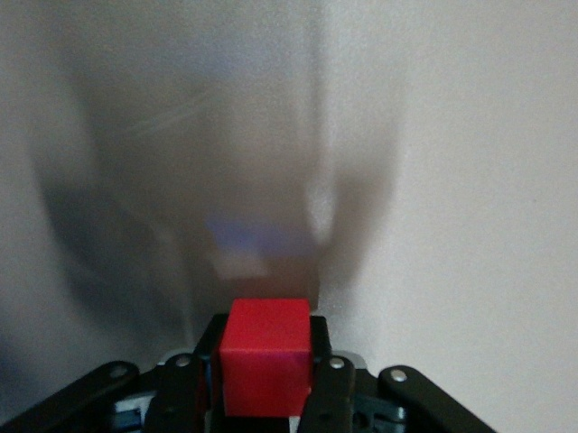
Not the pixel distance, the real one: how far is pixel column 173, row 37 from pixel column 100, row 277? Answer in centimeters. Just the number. 10.7
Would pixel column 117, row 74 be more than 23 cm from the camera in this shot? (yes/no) no
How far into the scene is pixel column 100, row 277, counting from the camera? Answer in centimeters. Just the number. 15.7
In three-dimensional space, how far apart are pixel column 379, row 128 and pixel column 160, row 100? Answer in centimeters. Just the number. 8.3
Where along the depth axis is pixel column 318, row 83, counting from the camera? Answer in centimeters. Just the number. 12.7
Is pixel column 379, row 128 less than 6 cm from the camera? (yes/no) no
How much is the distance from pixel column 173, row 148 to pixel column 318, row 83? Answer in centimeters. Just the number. 6.0
